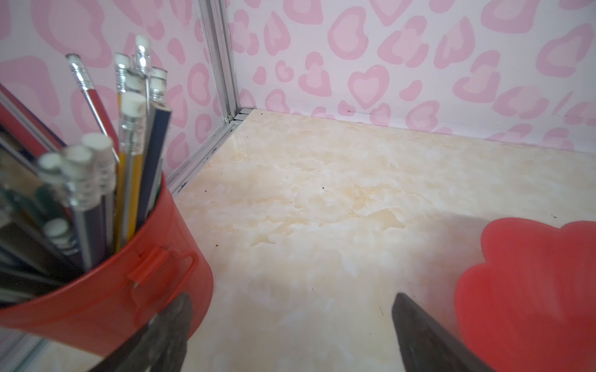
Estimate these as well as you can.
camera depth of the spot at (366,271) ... 205 millimetres
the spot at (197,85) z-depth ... 397 millimetres
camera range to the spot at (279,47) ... 402 millimetres
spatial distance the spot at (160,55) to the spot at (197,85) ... 84 millimetres
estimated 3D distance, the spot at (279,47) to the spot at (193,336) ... 436 millimetres
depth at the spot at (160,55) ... 315 millimetres
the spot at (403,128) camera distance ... 429 millimetres
